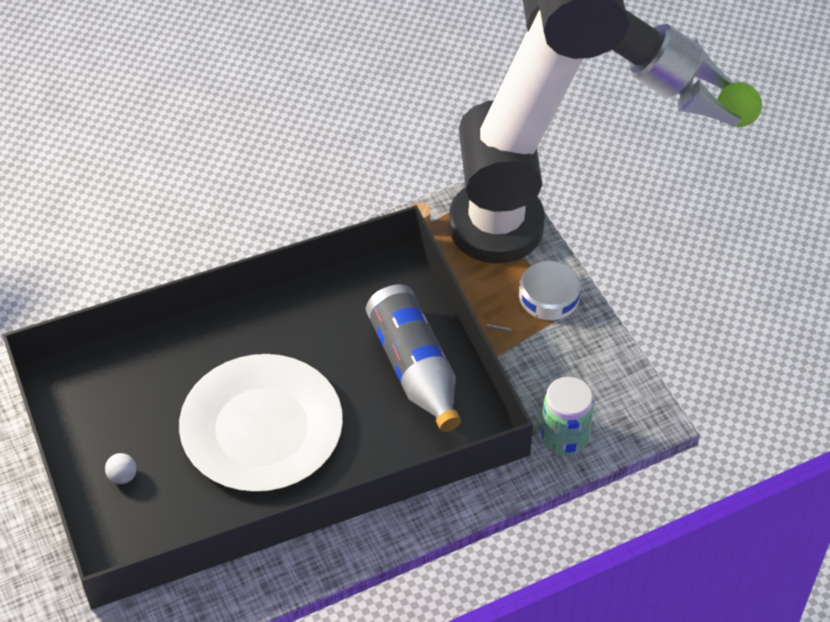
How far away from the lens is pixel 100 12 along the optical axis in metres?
4.05

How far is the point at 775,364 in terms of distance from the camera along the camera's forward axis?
3.44 m

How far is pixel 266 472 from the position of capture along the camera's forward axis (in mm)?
2250

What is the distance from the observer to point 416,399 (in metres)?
2.28

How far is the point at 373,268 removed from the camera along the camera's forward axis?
2.46 metres

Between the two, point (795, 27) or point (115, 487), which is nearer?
point (115, 487)

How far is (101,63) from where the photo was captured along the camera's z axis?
394.6 centimetres

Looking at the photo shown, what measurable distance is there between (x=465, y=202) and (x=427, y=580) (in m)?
0.92

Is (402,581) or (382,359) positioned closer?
(382,359)

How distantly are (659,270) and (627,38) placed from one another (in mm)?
1379

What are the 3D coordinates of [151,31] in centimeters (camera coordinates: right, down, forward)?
(-61.2, -64.9, 400.7)

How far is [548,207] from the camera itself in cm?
368.2

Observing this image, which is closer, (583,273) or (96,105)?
(583,273)

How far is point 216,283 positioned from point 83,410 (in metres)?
0.25

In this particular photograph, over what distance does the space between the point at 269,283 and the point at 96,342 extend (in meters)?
0.26

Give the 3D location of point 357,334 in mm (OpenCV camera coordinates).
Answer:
(-79, 32, 2395)

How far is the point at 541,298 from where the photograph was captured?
2390 mm
